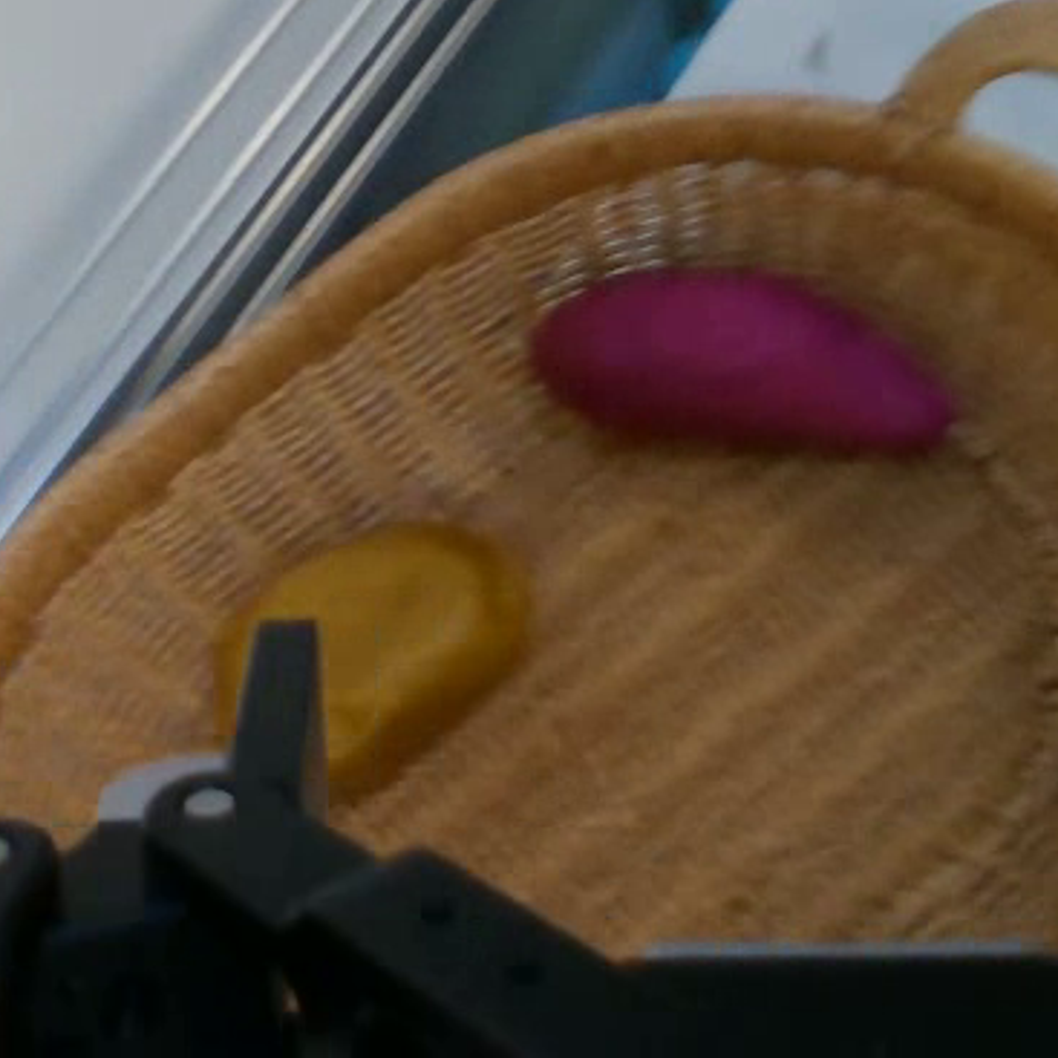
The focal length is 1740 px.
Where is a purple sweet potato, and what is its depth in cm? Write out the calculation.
Location: (658, 353)
Edge pixels: (534, 345), (919, 368)
Size in pixels = √((919 − 534)² + (368 − 345)²) = 386 px
True size ≈ 10.6 cm
Depth = focal length × true size / size in pixels = 1740 × 10.6 / 386 = 47.8 cm
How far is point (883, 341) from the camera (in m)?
0.483
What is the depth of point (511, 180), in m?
0.505
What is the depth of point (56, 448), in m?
0.612
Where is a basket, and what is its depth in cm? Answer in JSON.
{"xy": [794, 713], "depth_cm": 46.6}
